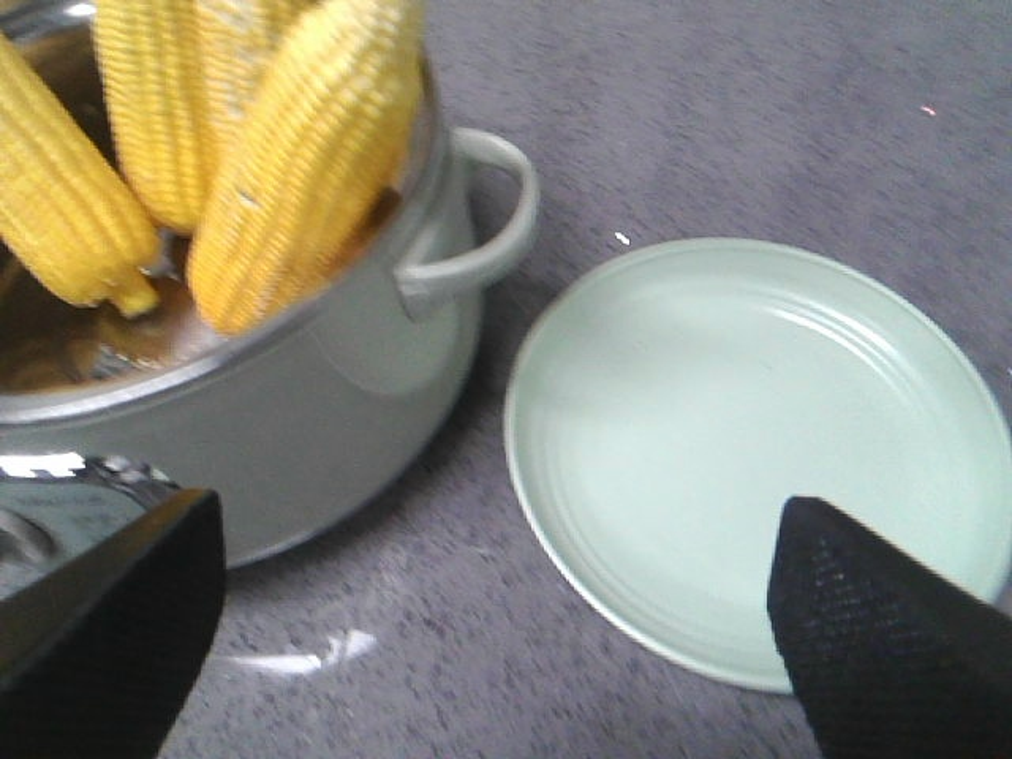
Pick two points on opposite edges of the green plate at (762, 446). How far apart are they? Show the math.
True size ≈ 19.5 cm
Endpoints: (544, 545), (963, 357)
Size in pixels = √((963 − 544)² + (545 − 357)²) = 459 px
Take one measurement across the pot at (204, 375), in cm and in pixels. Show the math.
True size ≈ 16.6 cm
Endpoints: (19, 453), (532, 239)
Size in pixels = √((532 − 19)² + (453 − 239)²) = 556 px
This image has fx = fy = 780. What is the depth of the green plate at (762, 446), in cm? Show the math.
Depth = focal length × true size ÷ size in pixels = 780 × 19.5 ÷ 459 = 33.1 cm
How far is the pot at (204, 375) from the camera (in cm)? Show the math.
Depth = focal length × true size ÷ size in pixels = 780 × 16.6 ÷ 556 = 23.3 cm
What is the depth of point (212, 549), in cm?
11.4
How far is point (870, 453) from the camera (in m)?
0.330
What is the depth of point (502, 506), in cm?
33.6
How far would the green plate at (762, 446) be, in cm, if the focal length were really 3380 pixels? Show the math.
Depth = focal length × true size ÷ size in pixels = 3380 × 19.5 ÷ 459 = 143.6 cm
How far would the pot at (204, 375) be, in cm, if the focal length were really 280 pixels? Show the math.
Depth = focal length × true size ÷ size in pixels = 280 × 16.6 ÷ 556 = 8.4 cm
